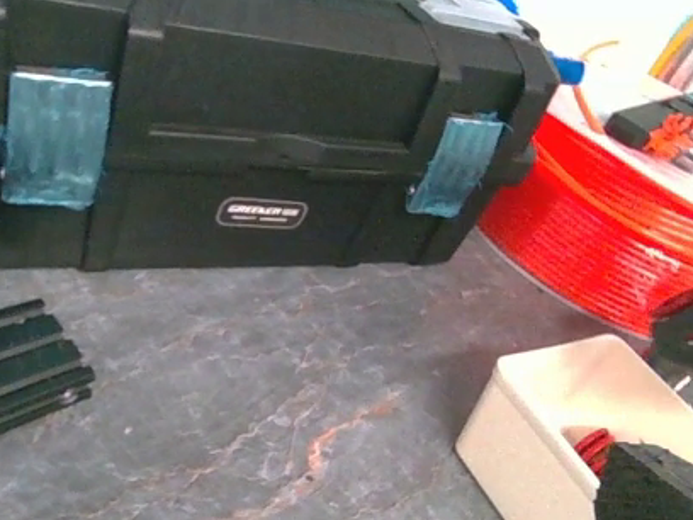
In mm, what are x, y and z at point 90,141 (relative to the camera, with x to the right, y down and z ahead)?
(-125, -58, 316)

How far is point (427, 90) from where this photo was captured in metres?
0.401

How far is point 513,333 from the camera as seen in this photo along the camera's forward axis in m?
0.508

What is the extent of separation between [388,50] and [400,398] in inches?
8.09

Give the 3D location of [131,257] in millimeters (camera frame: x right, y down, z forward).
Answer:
(-133, -2, 400)

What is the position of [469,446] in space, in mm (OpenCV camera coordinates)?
(69, 105, 379)

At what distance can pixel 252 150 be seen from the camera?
36.8 centimetres

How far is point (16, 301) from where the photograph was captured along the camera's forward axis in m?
0.359

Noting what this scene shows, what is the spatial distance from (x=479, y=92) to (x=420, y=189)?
0.070 m

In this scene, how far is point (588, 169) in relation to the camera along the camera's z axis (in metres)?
0.526

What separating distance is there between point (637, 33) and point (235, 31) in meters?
0.586

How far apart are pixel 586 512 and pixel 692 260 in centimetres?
28.0

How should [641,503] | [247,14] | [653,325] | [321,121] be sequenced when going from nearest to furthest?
[641,503] → [653,325] → [247,14] → [321,121]

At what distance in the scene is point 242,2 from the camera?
0.336m

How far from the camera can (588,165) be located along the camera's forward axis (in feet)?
1.724

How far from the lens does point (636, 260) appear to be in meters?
0.530

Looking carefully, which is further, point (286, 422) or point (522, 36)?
point (522, 36)

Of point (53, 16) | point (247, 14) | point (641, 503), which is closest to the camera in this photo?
point (641, 503)

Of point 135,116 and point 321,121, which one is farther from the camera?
point 321,121

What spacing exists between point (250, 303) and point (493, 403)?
0.165 metres

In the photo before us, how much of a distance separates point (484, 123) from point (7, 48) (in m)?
0.280

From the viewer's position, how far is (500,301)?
0.537 metres

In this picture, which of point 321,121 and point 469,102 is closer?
point 321,121
